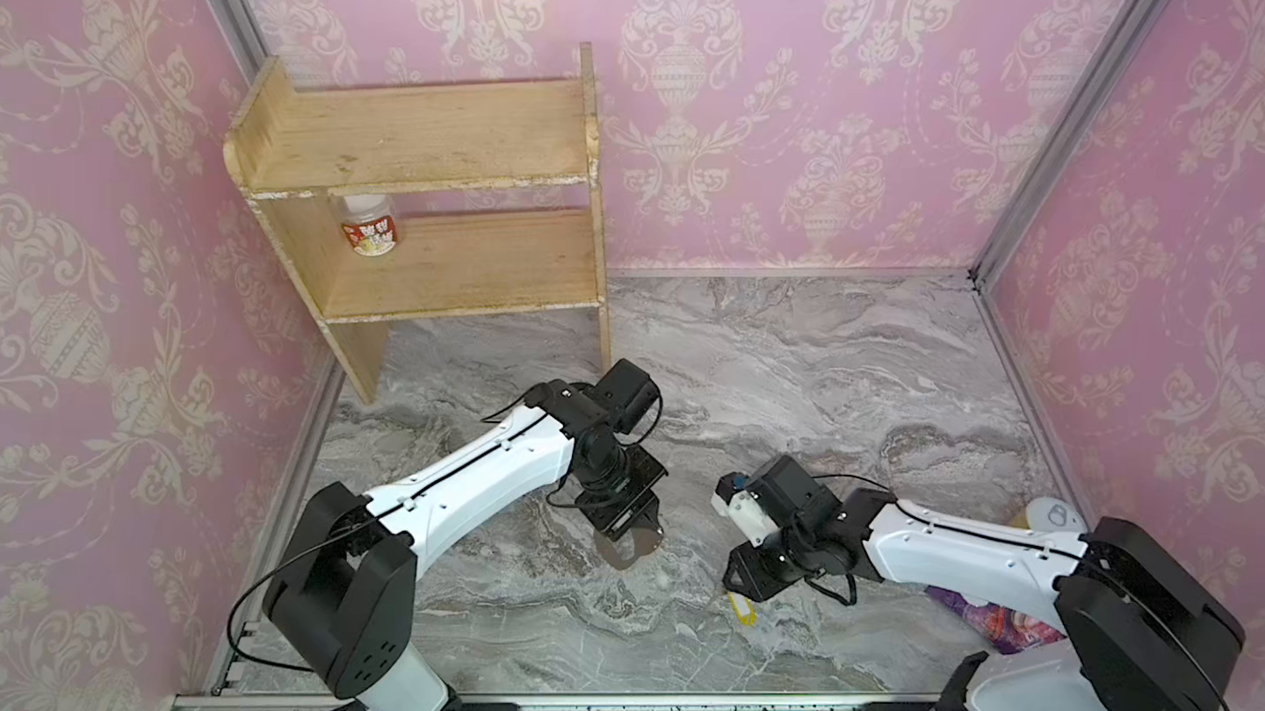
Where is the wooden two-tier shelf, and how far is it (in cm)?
(441, 266), 95.5 cm
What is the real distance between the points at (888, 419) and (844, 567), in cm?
45.7
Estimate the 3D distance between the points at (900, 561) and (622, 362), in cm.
32.7
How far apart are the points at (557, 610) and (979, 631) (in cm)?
53.2
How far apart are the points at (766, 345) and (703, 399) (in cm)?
16.7
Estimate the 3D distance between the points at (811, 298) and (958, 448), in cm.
36.0
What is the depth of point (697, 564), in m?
0.882
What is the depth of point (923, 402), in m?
1.053
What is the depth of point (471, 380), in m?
1.079
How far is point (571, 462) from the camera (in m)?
0.599
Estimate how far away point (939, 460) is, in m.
0.985
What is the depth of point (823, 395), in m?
1.056
